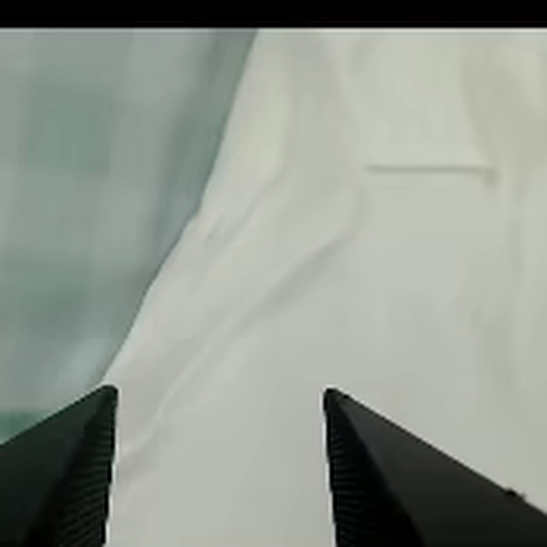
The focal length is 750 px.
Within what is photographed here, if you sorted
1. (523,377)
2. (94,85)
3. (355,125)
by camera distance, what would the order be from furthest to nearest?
1. (523,377)
2. (355,125)
3. (94,85)

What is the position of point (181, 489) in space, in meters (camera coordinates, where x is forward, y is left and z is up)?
(0.381, 0.047, -0.112)

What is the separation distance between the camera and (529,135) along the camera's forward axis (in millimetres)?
470

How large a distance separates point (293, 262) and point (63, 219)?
12.6 cm

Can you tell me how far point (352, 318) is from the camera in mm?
421

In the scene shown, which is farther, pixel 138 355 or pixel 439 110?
pixel 439 110

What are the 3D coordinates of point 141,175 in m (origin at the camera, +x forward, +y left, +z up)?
(0.334, 0.059, 0.044)

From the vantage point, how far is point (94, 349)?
339 millimetres

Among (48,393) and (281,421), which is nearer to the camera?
(48,393)

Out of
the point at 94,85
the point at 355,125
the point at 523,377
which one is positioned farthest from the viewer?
the point at 523,377

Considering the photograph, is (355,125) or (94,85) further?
(355,125)

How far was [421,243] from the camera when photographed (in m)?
0.44

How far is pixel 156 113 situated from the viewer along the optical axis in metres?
0.33

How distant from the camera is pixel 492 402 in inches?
19.77

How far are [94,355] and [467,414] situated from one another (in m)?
0.26

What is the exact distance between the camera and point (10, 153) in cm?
30.1

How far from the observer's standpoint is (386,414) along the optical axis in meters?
0.45

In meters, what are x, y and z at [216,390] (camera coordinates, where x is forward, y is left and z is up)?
(0.380, 0.029, -0.060)

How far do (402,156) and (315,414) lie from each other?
0.15 meters

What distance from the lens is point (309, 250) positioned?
396 mm

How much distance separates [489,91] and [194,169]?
0.20 metres

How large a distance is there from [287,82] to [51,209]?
5.24 inches

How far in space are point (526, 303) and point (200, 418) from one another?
0.798 ft
